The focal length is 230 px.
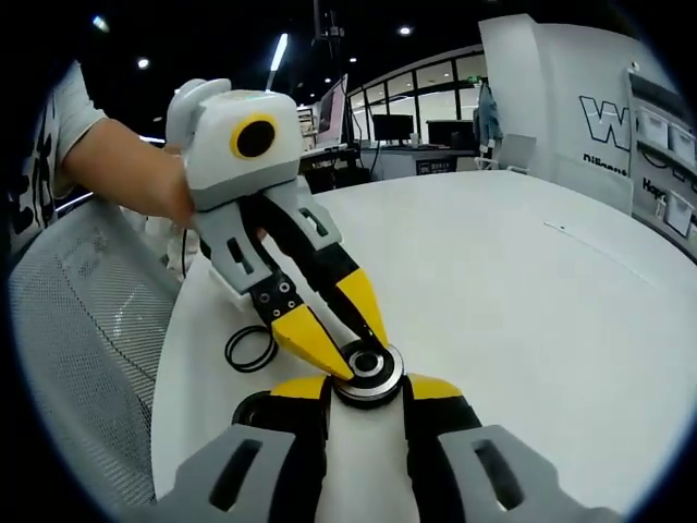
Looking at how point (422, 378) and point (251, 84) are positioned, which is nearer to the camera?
point (422, 378)

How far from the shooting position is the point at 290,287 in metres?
0.117

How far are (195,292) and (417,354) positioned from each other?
26.4 cm

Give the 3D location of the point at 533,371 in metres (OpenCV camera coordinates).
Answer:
(0.116, 0.069, 0.110)

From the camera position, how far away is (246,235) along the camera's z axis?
12.2 cm

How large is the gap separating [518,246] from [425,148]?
6.408 feet

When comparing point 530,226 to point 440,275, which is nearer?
point 440,275

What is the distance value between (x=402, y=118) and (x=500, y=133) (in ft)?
3.504

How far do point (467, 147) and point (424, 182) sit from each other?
1914mm

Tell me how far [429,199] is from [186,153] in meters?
0.437

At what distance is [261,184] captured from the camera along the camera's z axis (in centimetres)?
13.3

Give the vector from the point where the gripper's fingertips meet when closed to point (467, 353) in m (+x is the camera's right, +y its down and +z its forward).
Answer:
(0.070, -0.004, 0.011)

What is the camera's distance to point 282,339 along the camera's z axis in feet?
0.350

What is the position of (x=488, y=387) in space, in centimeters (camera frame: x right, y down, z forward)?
(7.9, 7.3, 11.1)

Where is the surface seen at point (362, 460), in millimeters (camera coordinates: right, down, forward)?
(2, 97, 87)

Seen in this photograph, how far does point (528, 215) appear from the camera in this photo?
13.74 inches

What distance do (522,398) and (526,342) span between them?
0.048 meters

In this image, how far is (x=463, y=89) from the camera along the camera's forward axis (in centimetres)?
235.7

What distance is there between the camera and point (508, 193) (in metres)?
0.487

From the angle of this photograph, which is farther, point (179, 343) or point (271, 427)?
point (179, 343)

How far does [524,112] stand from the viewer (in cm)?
139.3

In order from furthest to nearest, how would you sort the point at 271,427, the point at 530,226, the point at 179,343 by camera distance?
the point at 530,226, the point at 179,343, the point at 271,427

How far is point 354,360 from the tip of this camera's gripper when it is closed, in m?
0.012

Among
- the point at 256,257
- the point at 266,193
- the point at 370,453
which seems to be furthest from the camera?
the point at 266,193

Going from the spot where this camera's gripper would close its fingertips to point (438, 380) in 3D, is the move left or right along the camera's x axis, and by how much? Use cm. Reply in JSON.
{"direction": "right", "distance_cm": 3.4}

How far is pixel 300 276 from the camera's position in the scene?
24.5cm

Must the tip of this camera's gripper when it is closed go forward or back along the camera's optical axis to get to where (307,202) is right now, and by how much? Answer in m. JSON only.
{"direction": "forward", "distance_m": 0.024}
